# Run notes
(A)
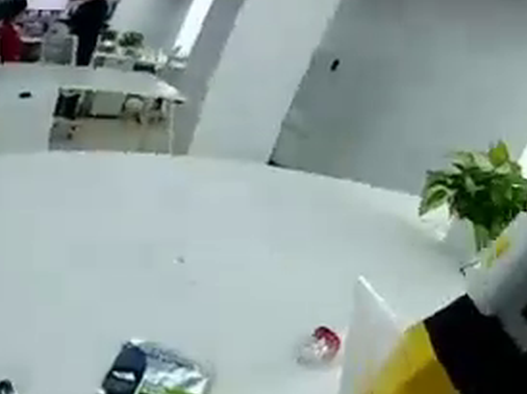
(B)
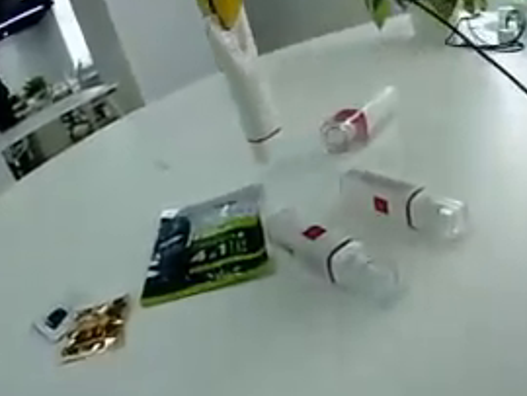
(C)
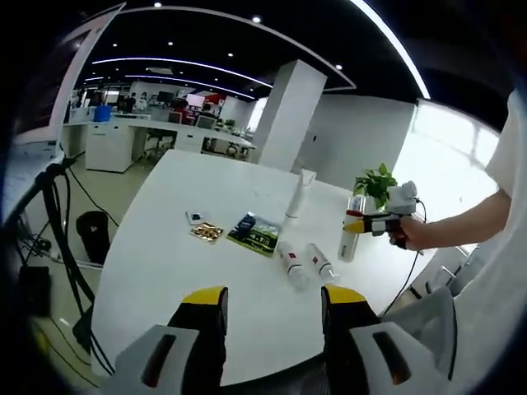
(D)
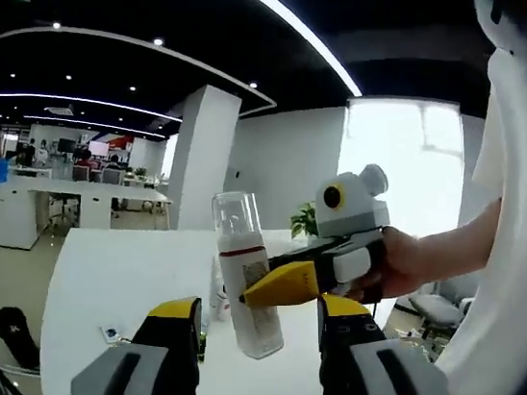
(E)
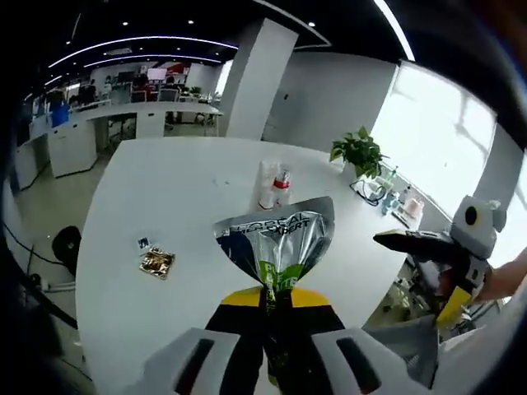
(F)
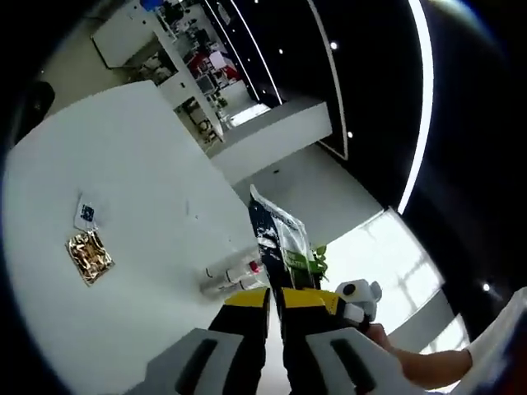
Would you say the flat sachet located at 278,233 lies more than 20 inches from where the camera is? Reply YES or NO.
NO.
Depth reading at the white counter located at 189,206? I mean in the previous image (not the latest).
Approximately 17.5 inches.
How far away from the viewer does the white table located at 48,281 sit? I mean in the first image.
Approximately 20.0 inches.
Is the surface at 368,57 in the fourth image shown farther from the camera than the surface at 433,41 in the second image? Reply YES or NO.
YES.
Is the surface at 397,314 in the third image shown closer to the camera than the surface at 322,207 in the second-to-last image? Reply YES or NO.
NO.
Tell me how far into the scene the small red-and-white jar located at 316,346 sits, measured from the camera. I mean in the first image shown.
Approximately 18.8 inches.
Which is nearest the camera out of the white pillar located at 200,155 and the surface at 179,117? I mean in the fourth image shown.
The white pillar located at 200,155.
